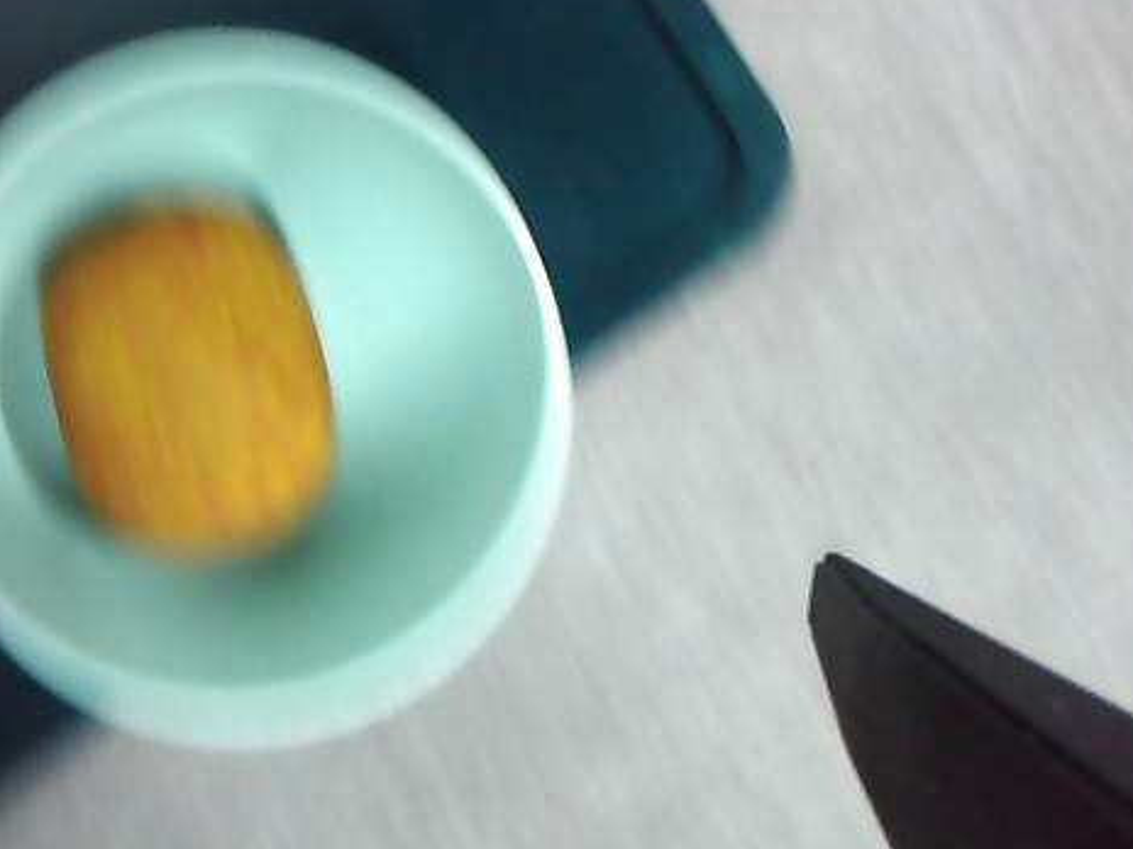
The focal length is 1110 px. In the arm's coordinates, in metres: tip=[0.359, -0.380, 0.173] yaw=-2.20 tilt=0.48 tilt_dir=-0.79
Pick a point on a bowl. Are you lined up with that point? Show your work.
Bowl: at (286, 647)
Where the gripper would land: (368, 522)
Gap right in the image: about -0.017 m
Gap up in the image: about -0.023 m
Image right, in the arm's axes = (cos(yaw), sin(yaw)) = (cos(-2.20), sin(-2.20)) = (-0.589, -0.808)
Image up, in the arm's axes = (-sin(yaw), cos(yaw)) = (0.808, -0.589)
Move = gap right * image right + gap up * image up = -0.017 * (-0.589, -0.808) + (-0.023) * (0.808, -0.589) = (-0.009, 0.027) m
New position = tip + move = (0.359, -0.380) + (-0.009, 0.027) = (0.350, -0.353) m
Distance to move = sqrt((-0.009)^2 + 0.027^2) = 0.028 m
Lined up (within 0.02 m)? 0.028 >= 0.02, so no
